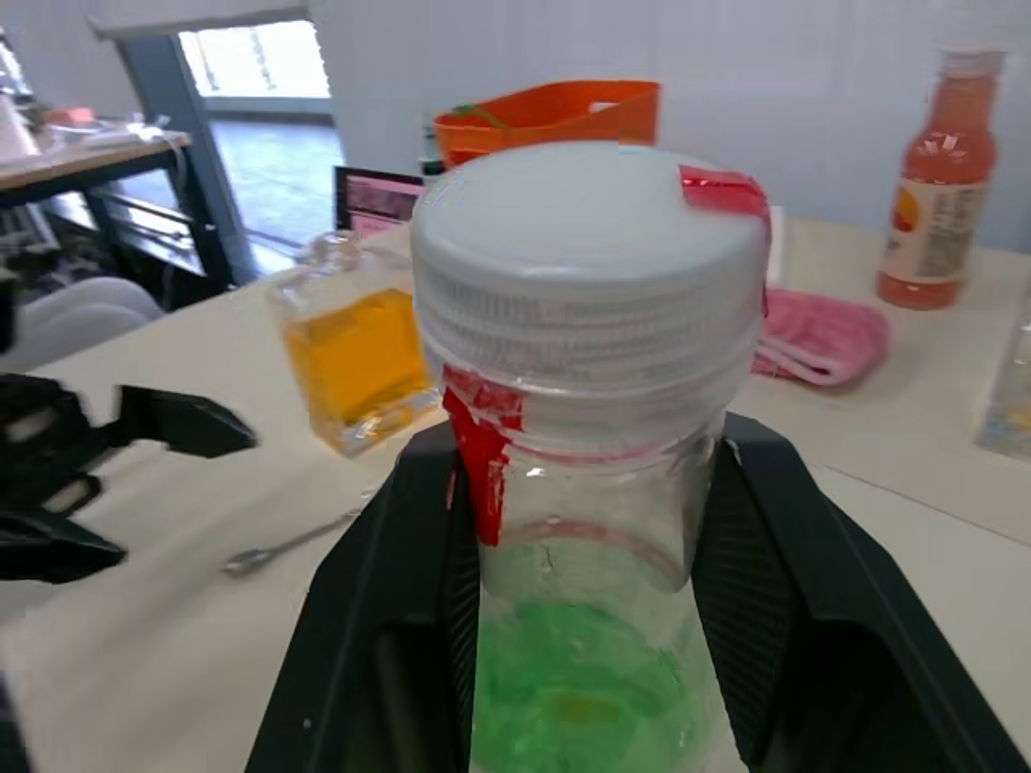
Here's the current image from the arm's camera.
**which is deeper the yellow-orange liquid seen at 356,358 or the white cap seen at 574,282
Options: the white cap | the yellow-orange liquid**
the yellow-orange liquid

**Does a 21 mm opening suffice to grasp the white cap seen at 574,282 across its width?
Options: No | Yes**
No

